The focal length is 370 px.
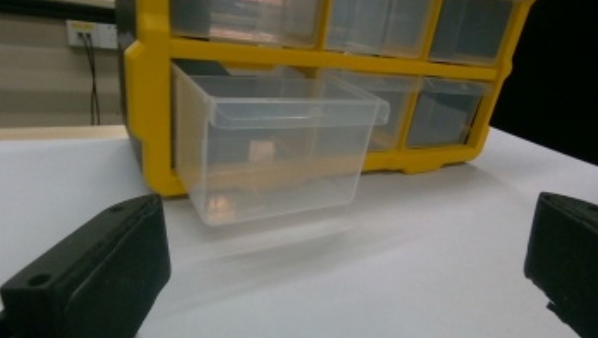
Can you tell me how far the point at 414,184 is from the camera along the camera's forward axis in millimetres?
388

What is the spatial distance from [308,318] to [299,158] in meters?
0.096

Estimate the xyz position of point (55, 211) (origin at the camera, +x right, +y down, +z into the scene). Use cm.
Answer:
(-16.4, 2.9, 25.3)

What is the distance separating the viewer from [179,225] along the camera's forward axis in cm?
25.8

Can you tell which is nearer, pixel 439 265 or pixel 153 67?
pixel 153 67

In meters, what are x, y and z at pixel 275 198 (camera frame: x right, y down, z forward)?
(-0.015, 0.019, 0.242)

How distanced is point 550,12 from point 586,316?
3.604 ft

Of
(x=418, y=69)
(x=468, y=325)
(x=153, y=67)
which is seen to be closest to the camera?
(x=468, y=325)

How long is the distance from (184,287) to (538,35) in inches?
42.45

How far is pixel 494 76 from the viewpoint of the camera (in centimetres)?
42.0

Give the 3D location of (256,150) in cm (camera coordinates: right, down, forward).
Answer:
(-2.4, -1.1, 22.0)

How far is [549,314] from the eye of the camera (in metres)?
0.229

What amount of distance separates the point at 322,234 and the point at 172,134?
0.426ft

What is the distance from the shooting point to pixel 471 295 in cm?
23.6

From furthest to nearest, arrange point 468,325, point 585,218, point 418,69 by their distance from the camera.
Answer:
point 418,69 > point 468,325 > point 585,218

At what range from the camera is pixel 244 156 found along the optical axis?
0.218 metres

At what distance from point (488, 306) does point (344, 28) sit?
0.238m

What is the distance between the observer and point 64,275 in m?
0.058

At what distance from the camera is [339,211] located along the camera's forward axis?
31.0 cm

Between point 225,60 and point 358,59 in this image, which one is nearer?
point 225,60

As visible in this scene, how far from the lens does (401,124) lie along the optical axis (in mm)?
392

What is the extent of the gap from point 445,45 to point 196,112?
0.921 ft
